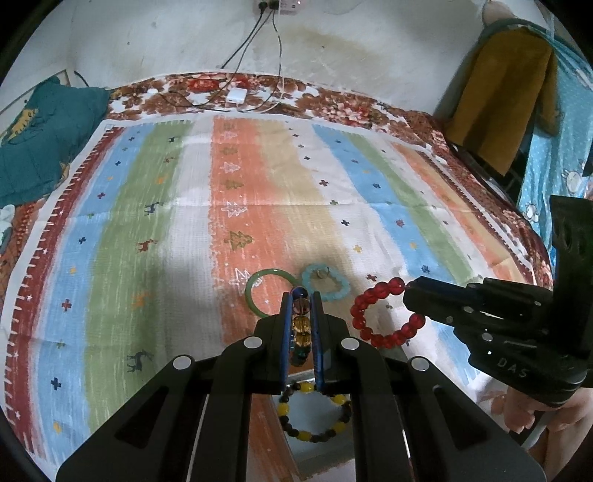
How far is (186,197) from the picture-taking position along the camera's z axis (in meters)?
0.353

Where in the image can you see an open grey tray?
(326,456)

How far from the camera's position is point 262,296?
281 mm

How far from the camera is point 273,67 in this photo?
0.776 meters

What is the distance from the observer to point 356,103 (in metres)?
0.900

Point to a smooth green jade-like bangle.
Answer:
[256,293]

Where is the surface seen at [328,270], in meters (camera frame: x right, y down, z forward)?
(0.041, 0.038, 0.333)

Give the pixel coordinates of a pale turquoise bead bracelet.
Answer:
(326,286)

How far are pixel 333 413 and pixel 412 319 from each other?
14.9 centimetres

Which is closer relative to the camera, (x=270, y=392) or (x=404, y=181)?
(x=270, y=392)

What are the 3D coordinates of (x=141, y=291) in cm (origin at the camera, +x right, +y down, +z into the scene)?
(-19.9, 5.9, 23.2)

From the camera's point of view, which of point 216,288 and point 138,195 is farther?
point 138,195

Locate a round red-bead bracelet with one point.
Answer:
[374, 319]

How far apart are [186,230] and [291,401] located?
27.1cm

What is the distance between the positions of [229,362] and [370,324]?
0.854 feet

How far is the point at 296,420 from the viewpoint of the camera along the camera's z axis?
18.7 centimetres

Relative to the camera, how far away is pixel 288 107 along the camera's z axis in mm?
737

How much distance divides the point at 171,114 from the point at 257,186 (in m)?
0.473

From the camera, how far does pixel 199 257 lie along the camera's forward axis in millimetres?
289

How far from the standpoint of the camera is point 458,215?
588 mm

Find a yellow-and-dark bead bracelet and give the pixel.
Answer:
[315, 415]

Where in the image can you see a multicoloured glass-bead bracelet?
[301, 326]

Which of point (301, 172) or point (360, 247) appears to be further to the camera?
point (301, 172)
